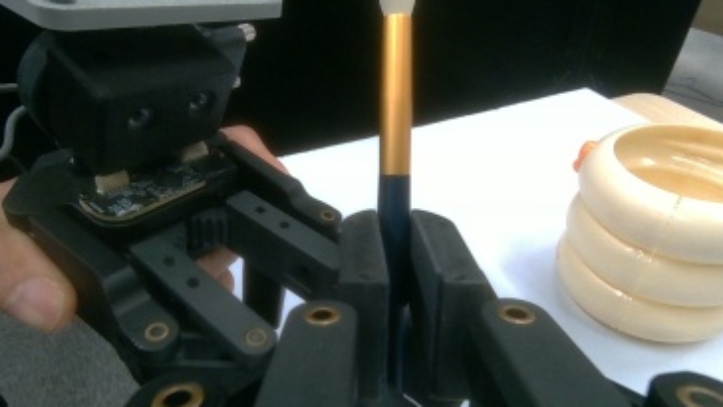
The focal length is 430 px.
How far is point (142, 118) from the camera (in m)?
0.12
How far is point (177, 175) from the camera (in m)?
0.14
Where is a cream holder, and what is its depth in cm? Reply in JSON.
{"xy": [668, 243], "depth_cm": 20.4}
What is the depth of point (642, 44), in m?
1.09
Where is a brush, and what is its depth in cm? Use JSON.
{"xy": [398, 24], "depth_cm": 8.1}
